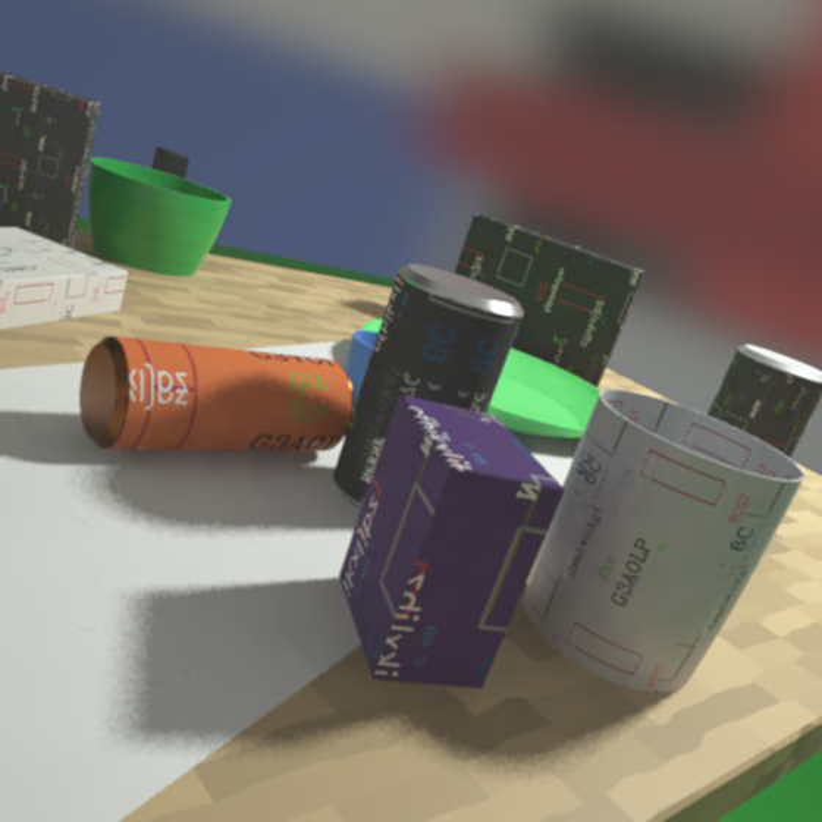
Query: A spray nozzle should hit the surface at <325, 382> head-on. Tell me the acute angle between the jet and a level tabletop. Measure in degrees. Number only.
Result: 51
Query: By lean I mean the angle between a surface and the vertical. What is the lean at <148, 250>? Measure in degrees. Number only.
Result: 16
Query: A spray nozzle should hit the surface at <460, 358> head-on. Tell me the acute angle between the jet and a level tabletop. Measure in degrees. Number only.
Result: 0
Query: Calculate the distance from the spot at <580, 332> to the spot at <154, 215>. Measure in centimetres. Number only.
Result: 43.2
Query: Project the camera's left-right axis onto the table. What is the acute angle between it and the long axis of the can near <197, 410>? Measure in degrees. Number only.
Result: 38
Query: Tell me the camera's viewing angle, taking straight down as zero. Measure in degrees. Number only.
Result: 73
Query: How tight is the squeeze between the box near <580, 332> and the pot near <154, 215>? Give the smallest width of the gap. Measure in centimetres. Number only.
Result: 24.4
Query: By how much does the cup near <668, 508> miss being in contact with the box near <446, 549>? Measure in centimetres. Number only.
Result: 4.0
